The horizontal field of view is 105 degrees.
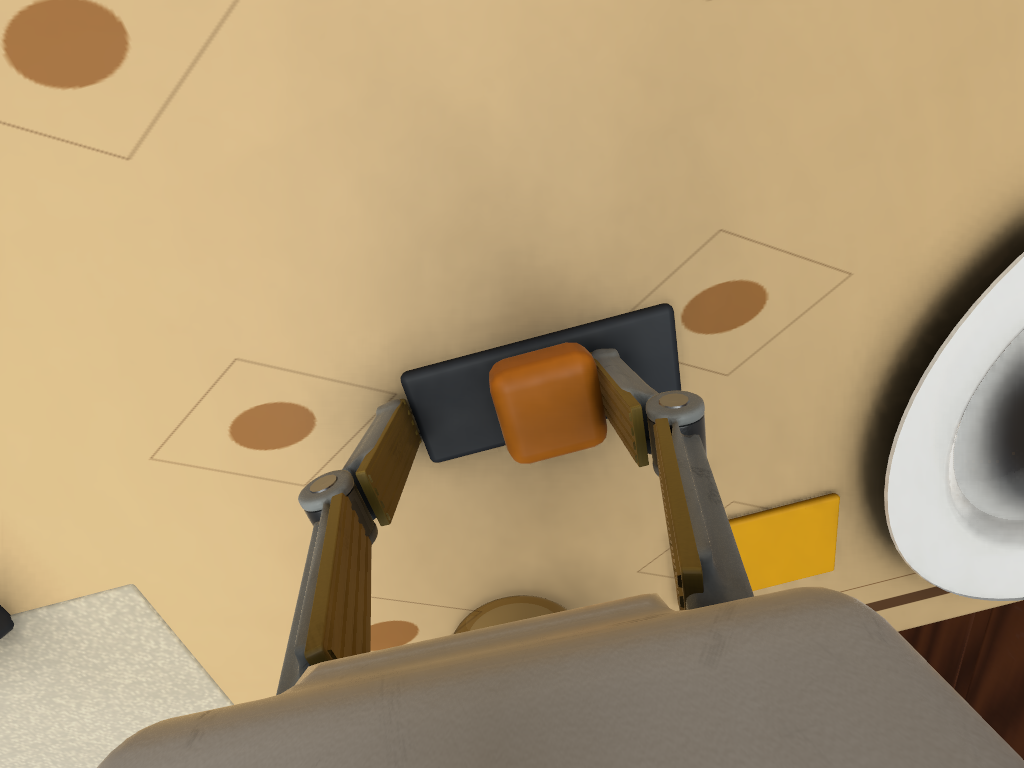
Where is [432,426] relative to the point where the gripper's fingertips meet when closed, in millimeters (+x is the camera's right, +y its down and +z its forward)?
(-33, 8, 16)

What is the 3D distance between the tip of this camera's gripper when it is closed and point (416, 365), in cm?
4.6

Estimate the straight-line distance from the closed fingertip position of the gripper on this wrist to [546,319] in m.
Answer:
0.047

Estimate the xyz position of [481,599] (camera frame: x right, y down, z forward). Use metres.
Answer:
(-0.018, 0.130, 0.237)

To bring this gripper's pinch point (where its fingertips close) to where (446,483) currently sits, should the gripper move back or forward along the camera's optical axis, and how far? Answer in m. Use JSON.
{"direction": "forward", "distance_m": 0.034}

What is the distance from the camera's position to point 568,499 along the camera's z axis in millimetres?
215

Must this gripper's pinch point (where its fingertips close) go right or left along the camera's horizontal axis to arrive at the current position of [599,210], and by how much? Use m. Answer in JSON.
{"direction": "right", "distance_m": 0.041}

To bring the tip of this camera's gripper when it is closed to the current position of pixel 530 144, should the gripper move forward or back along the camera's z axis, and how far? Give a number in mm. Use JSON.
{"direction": "back", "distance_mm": 19}

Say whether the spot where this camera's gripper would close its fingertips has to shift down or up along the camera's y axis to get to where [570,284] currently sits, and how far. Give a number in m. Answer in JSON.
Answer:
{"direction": "up", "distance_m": 0.057}

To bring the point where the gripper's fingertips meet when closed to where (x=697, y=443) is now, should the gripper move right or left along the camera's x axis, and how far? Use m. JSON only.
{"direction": "right", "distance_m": 0.057}

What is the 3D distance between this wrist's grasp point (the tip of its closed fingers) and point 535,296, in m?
0.054

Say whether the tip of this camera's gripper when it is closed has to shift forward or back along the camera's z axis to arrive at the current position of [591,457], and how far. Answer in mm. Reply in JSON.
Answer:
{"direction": "forward", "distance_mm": 35}

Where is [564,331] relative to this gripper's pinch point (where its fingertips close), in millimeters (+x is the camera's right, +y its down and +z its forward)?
(28, -37, 7)

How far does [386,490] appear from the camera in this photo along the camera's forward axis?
0.141 metres

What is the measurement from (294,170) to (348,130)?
2.6 centimetres

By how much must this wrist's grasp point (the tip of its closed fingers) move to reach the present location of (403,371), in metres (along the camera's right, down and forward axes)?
(-0.046, -0.019, 0.010)

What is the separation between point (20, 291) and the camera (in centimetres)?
15.7

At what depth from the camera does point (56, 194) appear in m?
0.147

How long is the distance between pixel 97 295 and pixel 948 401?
38.7cm

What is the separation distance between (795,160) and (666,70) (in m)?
0.066
